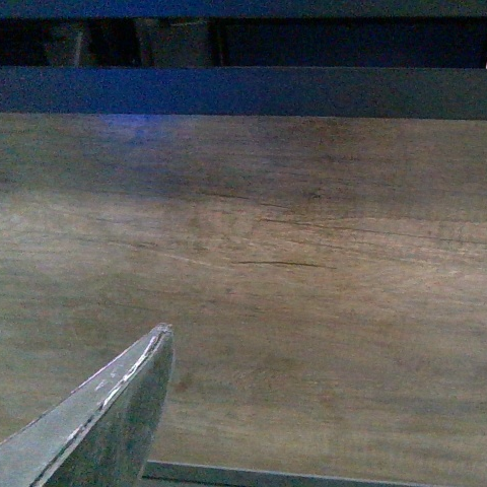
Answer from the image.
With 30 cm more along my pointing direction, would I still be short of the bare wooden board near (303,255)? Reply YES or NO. NO.
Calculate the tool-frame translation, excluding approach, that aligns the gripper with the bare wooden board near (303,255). Left 0.8 cm; down 10.0 cm.
